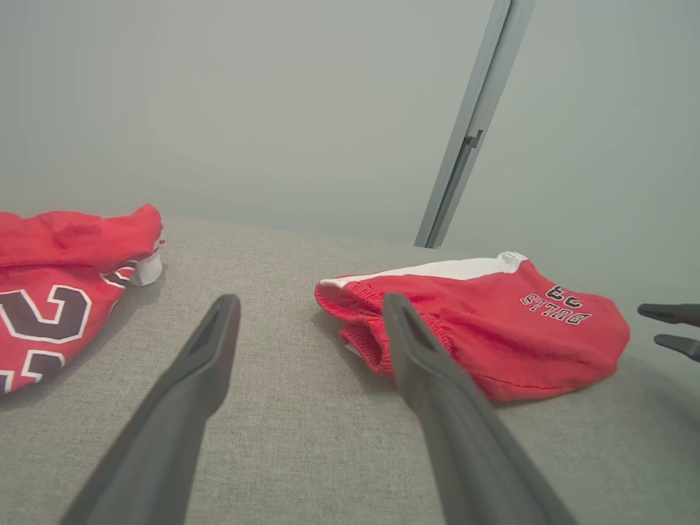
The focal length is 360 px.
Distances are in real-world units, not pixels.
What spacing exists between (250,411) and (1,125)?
28.49 inches

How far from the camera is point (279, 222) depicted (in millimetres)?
730

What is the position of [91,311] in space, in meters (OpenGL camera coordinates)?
(-0.162, -0.031, -0.208)

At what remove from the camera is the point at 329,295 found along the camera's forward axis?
0.892 feet

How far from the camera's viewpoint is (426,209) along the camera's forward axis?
2.561 ft

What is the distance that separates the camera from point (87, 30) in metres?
0.524

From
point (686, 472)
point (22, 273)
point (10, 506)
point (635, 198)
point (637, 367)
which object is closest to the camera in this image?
point (10, 506)

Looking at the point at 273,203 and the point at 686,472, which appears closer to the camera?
the point at 686,472

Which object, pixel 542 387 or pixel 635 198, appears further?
pixel 635 198

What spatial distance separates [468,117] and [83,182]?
2.398 ft

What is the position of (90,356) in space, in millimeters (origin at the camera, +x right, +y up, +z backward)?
(-166, -60, -211)

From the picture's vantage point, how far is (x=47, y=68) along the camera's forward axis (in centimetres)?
53.4

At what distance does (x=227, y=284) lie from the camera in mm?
309

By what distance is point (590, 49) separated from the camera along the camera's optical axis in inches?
26.59

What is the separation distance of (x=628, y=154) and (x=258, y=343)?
0.877 meters

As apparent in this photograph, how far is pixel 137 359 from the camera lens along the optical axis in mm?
218

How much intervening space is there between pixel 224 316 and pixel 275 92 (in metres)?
0.618

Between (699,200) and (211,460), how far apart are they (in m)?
1.132

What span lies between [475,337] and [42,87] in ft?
2.444

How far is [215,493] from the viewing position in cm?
16.4

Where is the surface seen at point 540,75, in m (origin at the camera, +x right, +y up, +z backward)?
(0.344, 0.340, -0.689)

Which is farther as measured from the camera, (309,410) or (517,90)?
(517,90)

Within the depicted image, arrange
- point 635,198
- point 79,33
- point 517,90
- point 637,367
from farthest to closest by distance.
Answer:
point 635,198 > point 517,90 > point 79,33 > point 637,367
